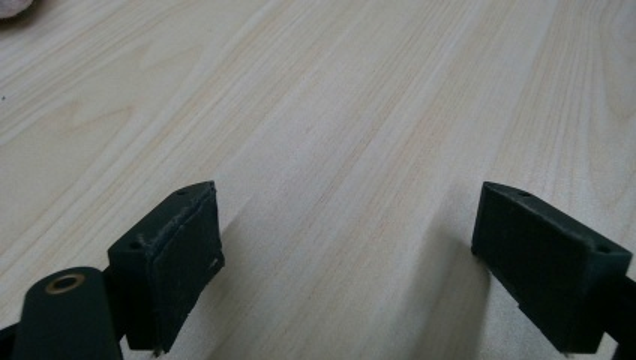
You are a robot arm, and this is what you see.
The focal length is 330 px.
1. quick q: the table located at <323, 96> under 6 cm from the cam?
no
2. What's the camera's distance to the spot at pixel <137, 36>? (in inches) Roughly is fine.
6 in
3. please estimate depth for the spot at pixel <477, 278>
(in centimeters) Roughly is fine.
10 cm
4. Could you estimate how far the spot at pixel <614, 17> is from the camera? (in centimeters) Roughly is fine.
16 cm
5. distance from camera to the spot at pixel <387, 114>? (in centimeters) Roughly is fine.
13 cm
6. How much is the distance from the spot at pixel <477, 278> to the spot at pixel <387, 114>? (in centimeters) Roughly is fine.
7 cm
